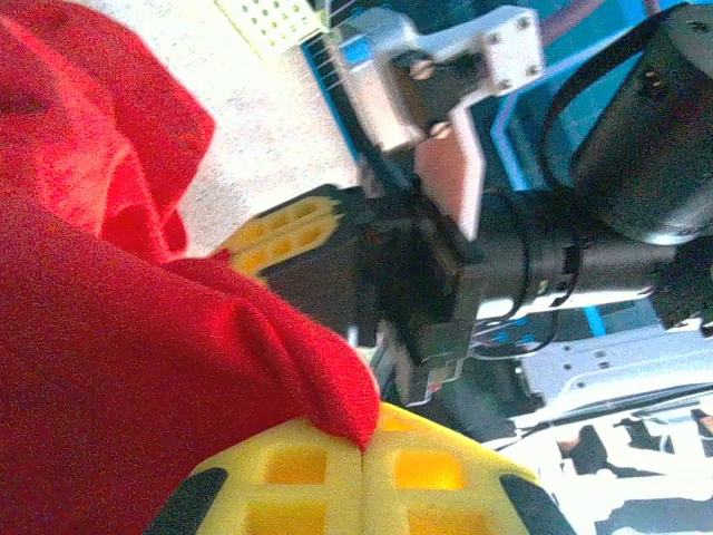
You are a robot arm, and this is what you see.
Operator: Pixel (26,310) is how far from the camera?
Robot: 99 mm.
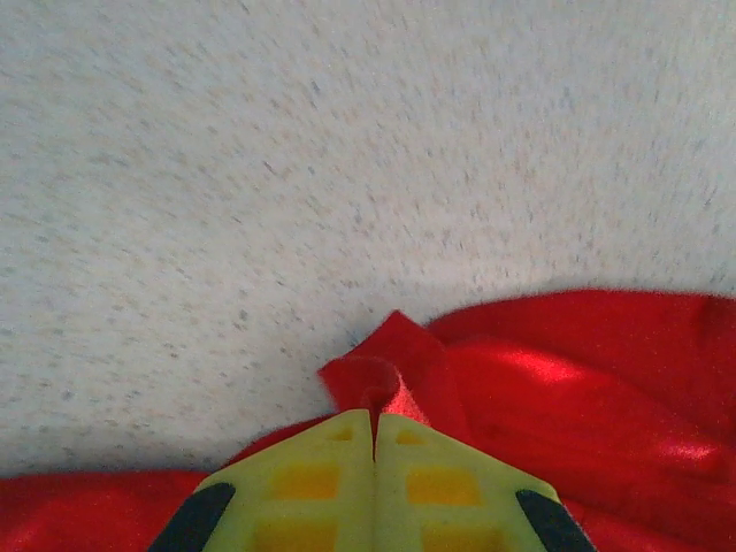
Operator: Pixel (182,480) is how far from the camera?
Robot: 215 mm.
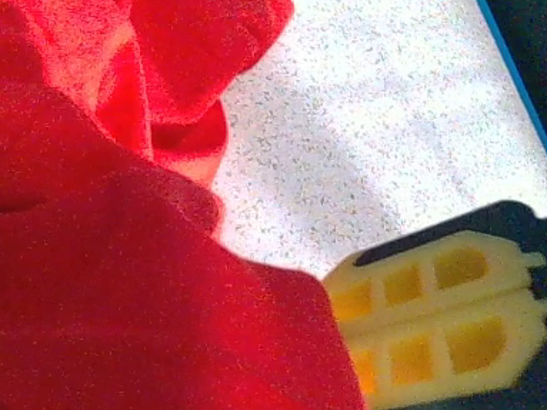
Operator: Pixel (543,263) is how far from the camera?
Robot: 106 mm.
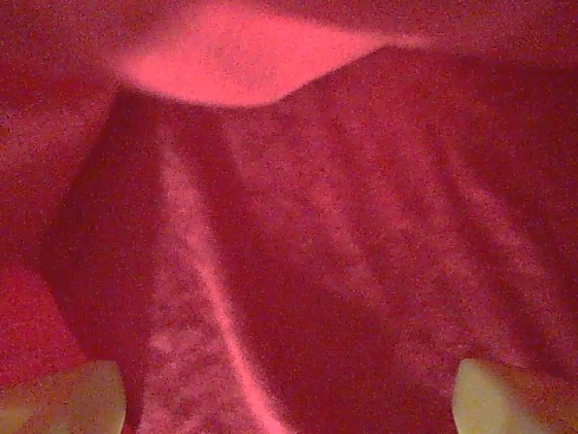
Operator: Pixel (160,369) is how far from the camera?
Robot: 191 mm.
